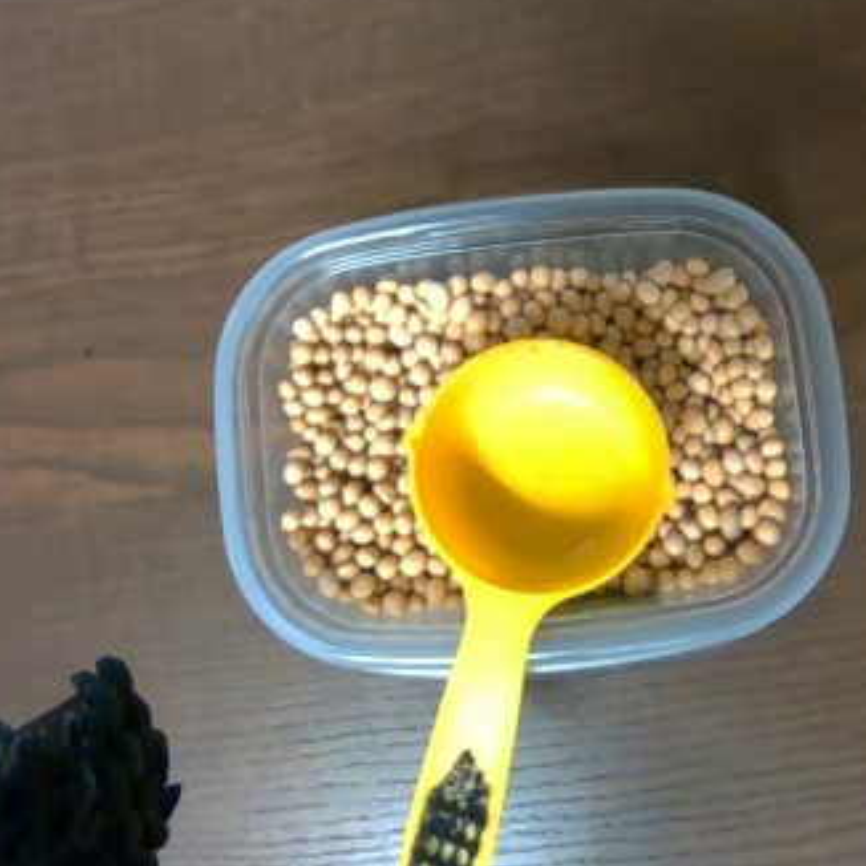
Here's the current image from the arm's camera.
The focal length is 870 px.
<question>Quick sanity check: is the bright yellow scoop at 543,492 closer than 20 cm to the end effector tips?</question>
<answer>yep</answer>
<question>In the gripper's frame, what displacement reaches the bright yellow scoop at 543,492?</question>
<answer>0.4 cm left, 4.2 cm down and 12.5 cm forward</answer>
